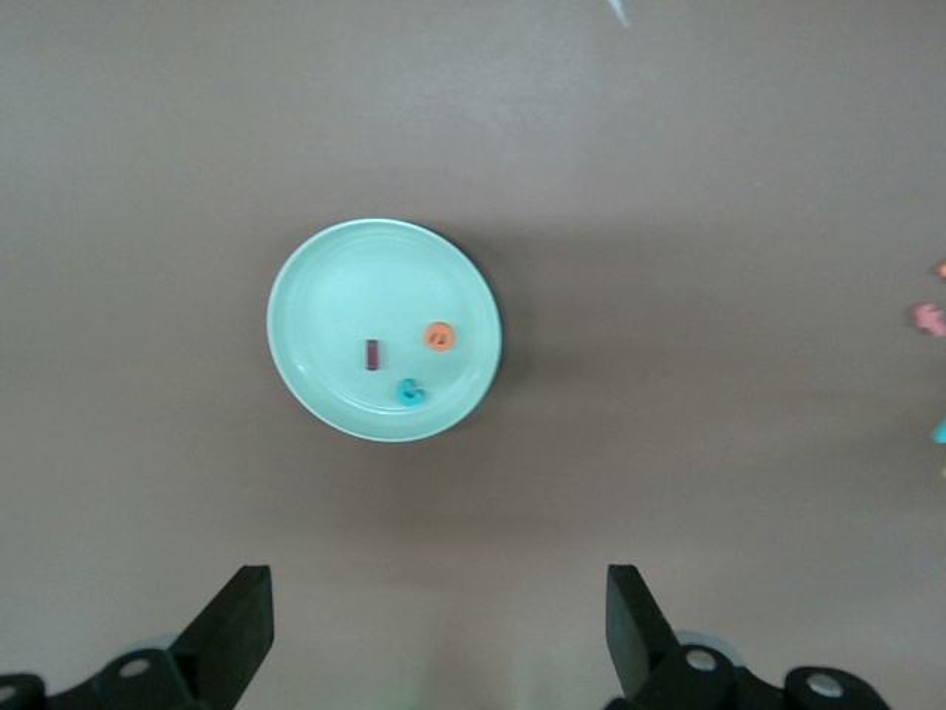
> Not the length, the width: how wide is the green plate at x=370, y=280? No need to be exact. Tell me briefly.
I'd estimate 20 centimeters.
